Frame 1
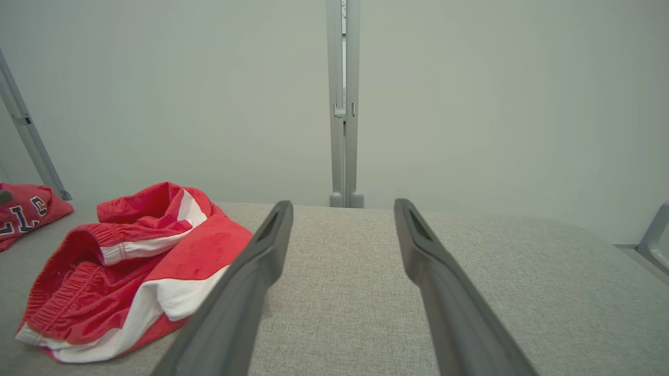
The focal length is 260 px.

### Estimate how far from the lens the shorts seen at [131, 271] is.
I'd estimate 10.0 inches.

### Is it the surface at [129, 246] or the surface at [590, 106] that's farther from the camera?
The surface at [590, 106], by depth.

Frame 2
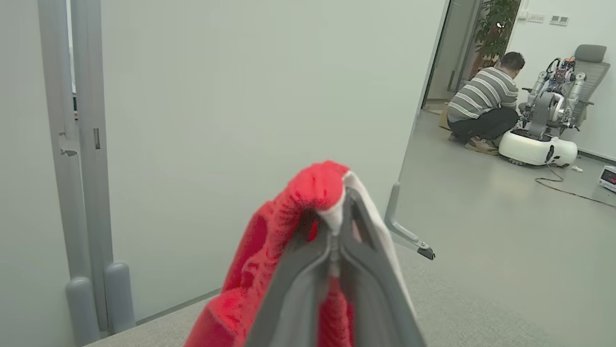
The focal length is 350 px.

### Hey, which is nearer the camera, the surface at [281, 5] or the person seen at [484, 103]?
the surface at [281, 5]

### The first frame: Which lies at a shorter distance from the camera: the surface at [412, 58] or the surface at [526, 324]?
The surface at [526, 324] is in front.

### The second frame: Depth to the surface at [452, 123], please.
Looks like 107.5 inches.

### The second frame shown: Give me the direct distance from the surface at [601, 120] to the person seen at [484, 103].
I get 48.1 inches.

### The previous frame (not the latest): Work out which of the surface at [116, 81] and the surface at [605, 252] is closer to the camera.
The closer one is the surface at [605, 252].

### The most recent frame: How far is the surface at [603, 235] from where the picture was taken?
64.3 inches.

